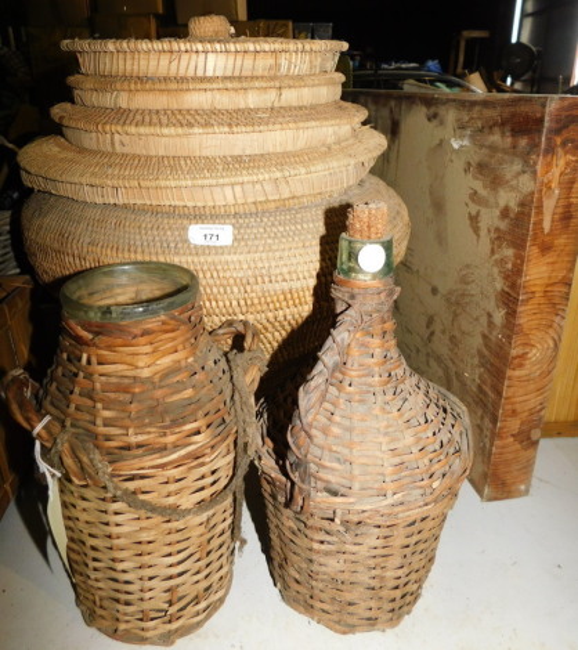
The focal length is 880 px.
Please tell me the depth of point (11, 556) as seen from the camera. 43.1 in.
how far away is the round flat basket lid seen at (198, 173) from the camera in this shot 38.7 in.
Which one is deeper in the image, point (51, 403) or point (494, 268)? Point (494, 268).
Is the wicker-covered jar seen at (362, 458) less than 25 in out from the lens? No.
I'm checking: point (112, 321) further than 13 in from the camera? Yes.
